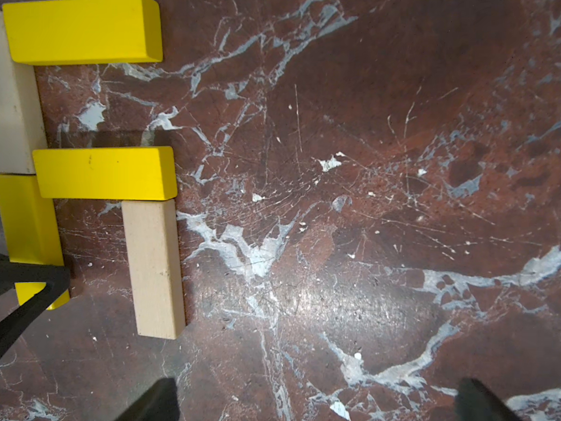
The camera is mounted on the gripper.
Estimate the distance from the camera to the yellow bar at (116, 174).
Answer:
19.6 cm.
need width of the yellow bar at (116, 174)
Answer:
Best guess: 3.0 cm.
